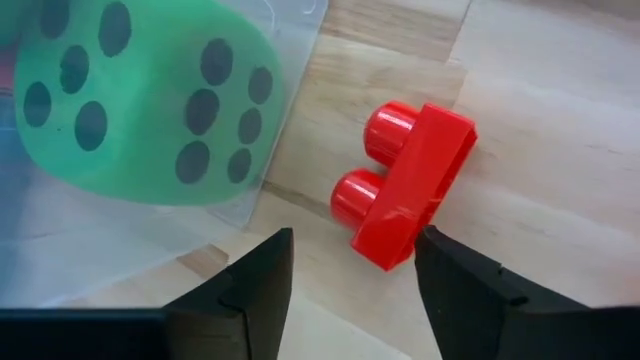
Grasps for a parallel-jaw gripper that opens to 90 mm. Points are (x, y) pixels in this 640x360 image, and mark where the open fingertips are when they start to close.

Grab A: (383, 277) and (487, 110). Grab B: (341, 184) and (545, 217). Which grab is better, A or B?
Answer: A

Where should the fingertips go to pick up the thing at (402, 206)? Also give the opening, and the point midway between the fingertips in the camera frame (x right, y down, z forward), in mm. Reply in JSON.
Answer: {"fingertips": [[362, 261], [448, 96]], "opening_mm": 82, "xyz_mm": [36, 0, 143]}

